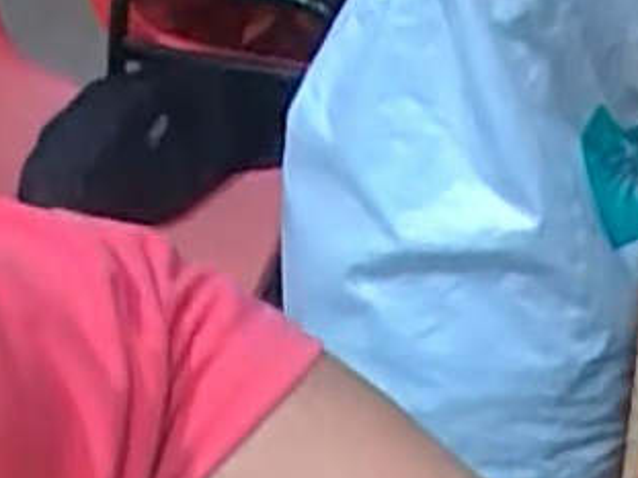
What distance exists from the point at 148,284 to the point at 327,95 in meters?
0.548

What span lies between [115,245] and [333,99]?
1.788ft

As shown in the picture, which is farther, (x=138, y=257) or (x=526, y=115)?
(x=526, y=115)

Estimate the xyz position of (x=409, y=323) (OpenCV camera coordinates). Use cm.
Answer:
(5.9, 5.5, 82.0)

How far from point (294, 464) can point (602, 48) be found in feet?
1.687

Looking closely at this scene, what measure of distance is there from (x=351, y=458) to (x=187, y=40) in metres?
0.954

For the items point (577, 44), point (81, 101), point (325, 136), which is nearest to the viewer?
point (577, 44)

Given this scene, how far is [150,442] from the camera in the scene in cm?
29.1

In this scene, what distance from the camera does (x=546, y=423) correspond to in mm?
825

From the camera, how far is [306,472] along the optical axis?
296 mm

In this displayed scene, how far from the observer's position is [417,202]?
0.784 meters

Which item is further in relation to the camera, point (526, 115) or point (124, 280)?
point (526, 115)

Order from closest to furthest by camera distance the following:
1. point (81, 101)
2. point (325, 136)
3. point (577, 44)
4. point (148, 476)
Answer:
point (148, 476) → point (577, 44) → point (325, 136) → point (81, 101)

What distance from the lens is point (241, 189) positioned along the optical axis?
110.3 cm

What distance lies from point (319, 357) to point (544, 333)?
0.495m

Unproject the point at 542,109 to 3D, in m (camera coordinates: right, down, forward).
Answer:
(0.141, -0.082, 0.791)

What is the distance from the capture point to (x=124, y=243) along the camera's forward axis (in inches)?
12.39

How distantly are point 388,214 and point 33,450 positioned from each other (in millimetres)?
543

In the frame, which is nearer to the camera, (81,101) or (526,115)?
(526,115)

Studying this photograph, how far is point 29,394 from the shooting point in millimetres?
269

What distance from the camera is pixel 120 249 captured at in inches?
12.34

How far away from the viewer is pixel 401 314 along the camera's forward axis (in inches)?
32.38

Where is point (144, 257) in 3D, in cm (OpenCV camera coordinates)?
(-4.3, 0.5, 31.4)
